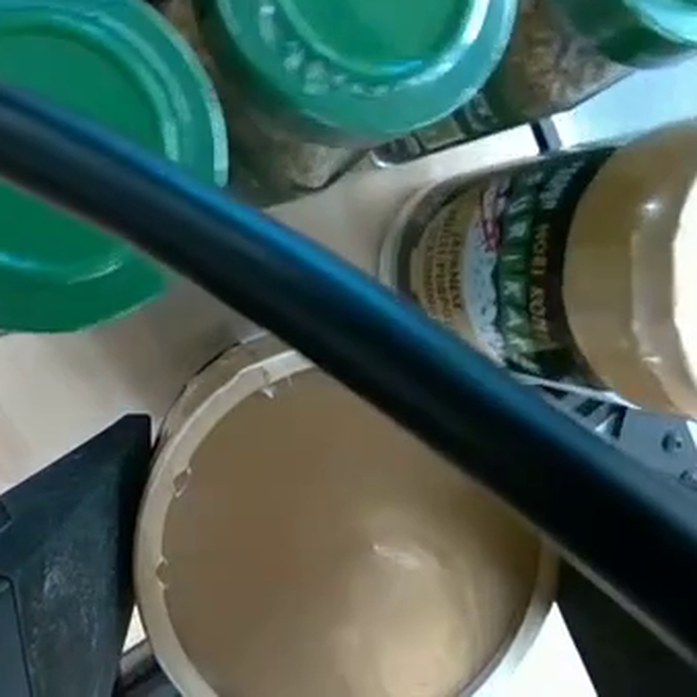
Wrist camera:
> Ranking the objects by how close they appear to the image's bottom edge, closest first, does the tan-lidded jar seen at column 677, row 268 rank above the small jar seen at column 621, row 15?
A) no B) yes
B) yes
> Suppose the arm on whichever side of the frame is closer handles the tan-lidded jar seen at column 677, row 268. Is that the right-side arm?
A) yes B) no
A) yes
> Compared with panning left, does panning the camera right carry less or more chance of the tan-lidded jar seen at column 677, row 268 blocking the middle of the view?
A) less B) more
B) more
